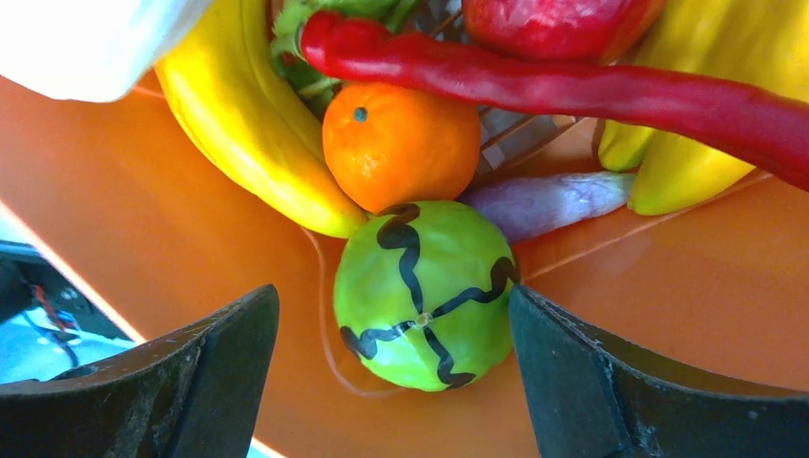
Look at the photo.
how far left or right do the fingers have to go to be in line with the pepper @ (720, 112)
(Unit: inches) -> 3.6 right
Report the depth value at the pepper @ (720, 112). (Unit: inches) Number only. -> 4.4
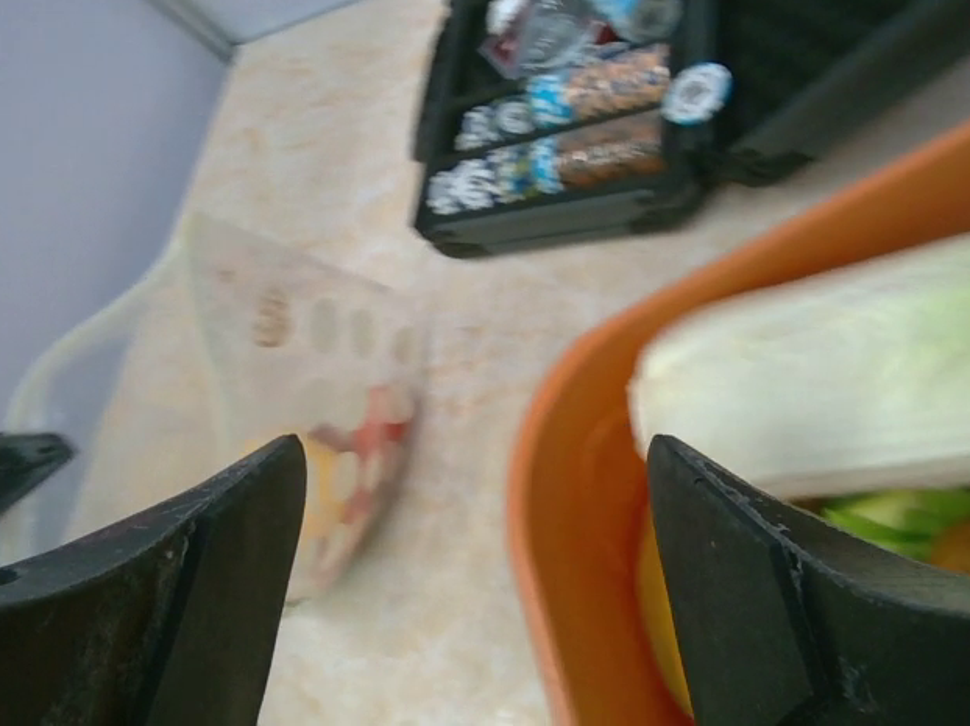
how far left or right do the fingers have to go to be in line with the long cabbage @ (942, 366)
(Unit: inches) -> 5.1 right
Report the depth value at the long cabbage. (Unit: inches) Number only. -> 7.4
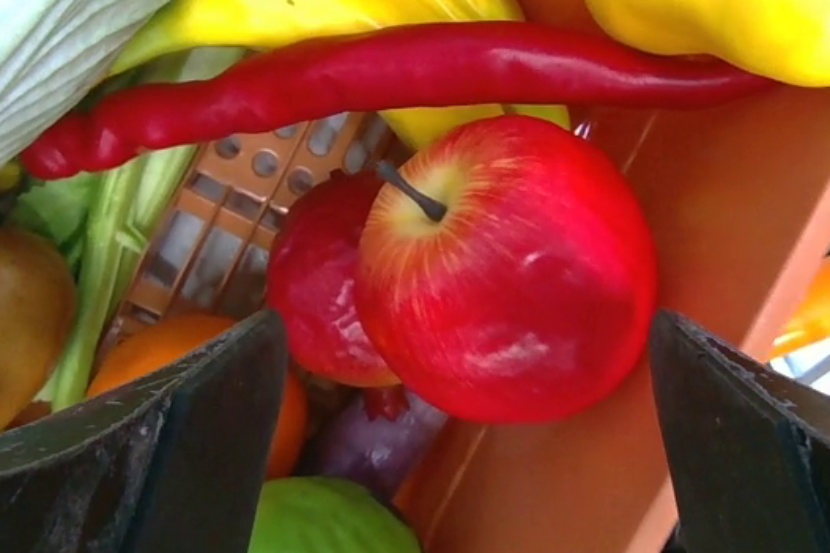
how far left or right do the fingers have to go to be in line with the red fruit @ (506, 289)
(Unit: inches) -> 0.3 right
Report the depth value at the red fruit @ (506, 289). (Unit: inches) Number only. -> 5.8
